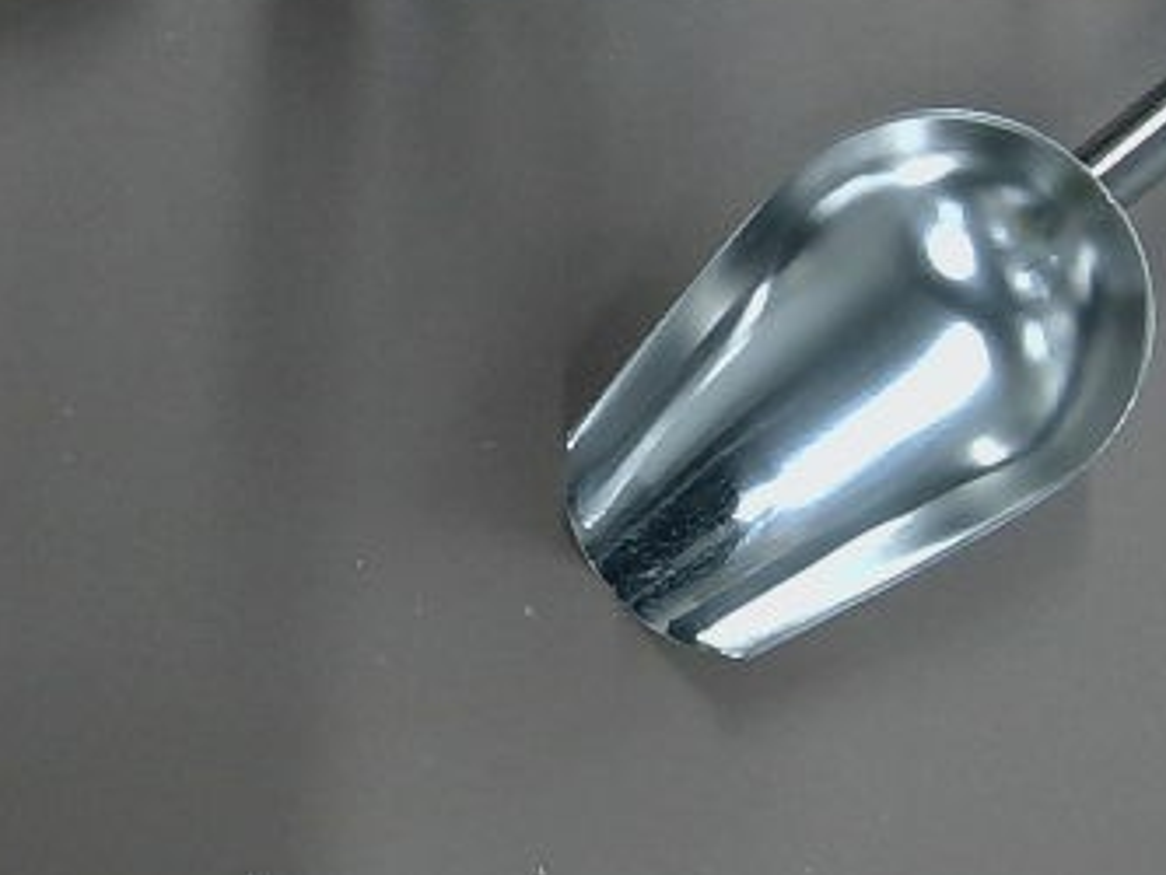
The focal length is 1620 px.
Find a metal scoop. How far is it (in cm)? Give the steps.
Location: (880, 372)
Opposite edges: (873, 127), (1135, 389)
Apparent size = sqrt((1135 - 873)^2 + (389 - 127)^2) = 371 px
Real size ≈ 8.7 cm
Depth = focal length * real size / apparent size = 1620 * 8.7 / 371 = 38.0 cm
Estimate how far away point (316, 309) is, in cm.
41.4
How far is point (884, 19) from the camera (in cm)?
43.2
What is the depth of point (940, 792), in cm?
39.9
